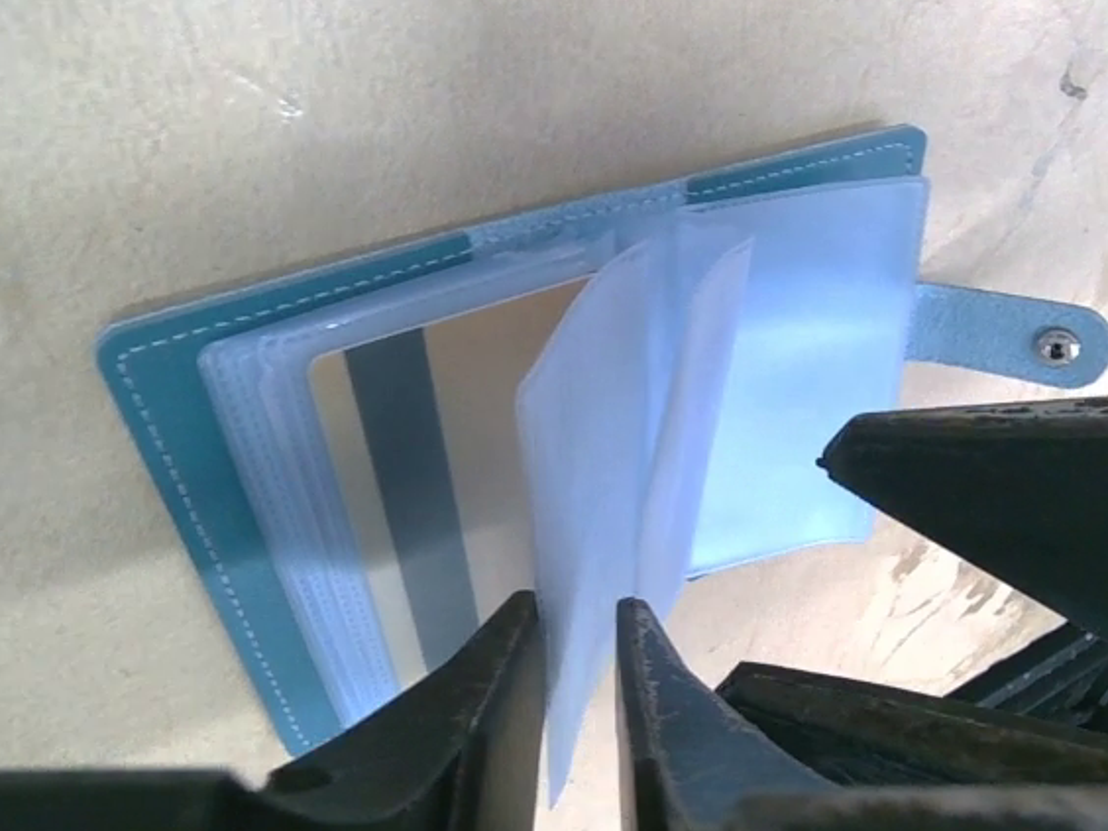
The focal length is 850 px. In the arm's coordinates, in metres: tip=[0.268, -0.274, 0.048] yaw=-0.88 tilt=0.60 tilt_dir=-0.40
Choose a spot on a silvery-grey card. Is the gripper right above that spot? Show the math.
Silvery-grey card: pixel (419, 486)
Going straight down, the gripper lands at: (512, 529)
Offset right in the picture ~ -0.017 m
Offset up in the picture ~ 0.017 m
Picture right, in the arm's axes = (cos(yaw), sin(yaw)) = (cos(-0.88), sin(-0.88)) = (0.637, -0.771)
Picture up, in the arm's axes = (-sin(yaw), cos(yaw)) = (0.771, 0.637)
Move = offset right * picture right + offset up * picture up = -0.017 * (0.637, -0.771) + 0.017 * (0.771, 0.637) = (0.002, 0.024) m
Goal = tip + move = (0.268, -0.274) + (0.002, 0.024) = (0.270, -0.250) m
Distance to move = sqrt(0.002**2 + 0.024**2) = 0.024 m
Lined up (within 0.02 m)? 0.024 >= 0.02, so no
